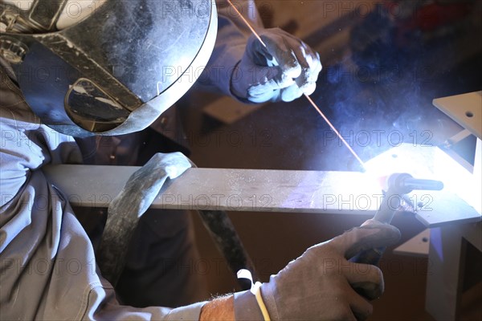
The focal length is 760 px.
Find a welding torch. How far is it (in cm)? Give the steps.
Position in the image: (393, 205)
Endpoints: (358, 262), (413, 177)
Size in pixels = √((413 − 358)² + (262 − 177)²) = 101 px
True size ≈ 13.8 cm
Depth = focal length × true size ÷ size in pixels = 760 × 13.8 ÷ 101 = 103.8 cm
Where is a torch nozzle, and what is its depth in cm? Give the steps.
Position in the image: (410, 184)
Endpoints: (386, 183), (443, 185)
Size in pixels = √((443 − 386)² + (185 − 183)²) = 57 px
True size ≈ 7.6 cm
Depth = focal length × true size ÷ size in pixels = 760 × 7.6 ÷ 57 = 101.3 cm
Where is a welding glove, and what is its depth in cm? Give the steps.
Position in the image: (275, 68)
Endpoints: (230, 81), (319, 56)
Size in pixels = √((319 − 230)² + (81 − 56)²) = 92 px
True size ≈ 15.9 cm
Depth = focal length × true size ÷ size in pixels = 760 × 15.9 ÷ 92 = 131.3 cm
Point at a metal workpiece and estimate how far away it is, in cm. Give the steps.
Position in the image: (228, 188)
Endpoints: (52, 184), (382, 196)
Size in pixels = √((382 − 52)² + (196 − 184)²) = 330 px
True size ≈ 52.3 cm
Depth = focal length × true size ÷ size in pixels = 760 × 52.3 ÷ 330 = 120.4 cm
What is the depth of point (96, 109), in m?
1.053
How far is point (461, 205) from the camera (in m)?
1.138
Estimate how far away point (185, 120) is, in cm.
159.8
